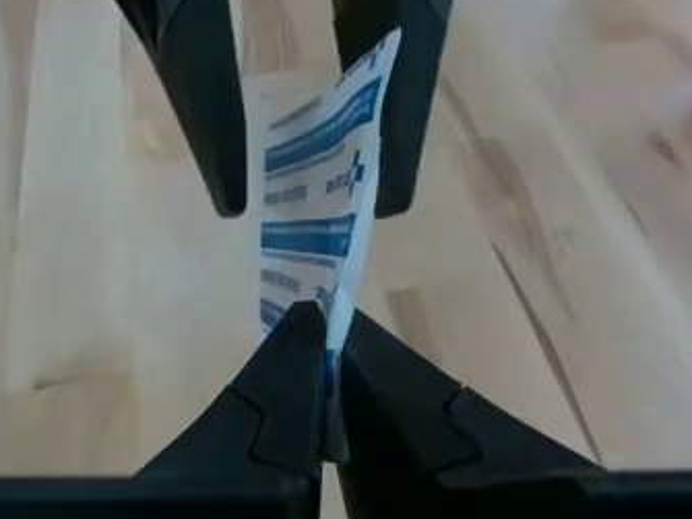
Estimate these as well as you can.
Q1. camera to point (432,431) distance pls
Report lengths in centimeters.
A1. ~7.0 centimeters

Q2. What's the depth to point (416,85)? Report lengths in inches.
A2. ~5.1 inches

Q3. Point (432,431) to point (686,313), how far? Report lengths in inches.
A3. ~7.7 inches

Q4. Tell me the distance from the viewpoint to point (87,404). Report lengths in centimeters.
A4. ~20.9 centimeters

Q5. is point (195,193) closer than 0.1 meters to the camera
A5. no

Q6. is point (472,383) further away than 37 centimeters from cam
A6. no

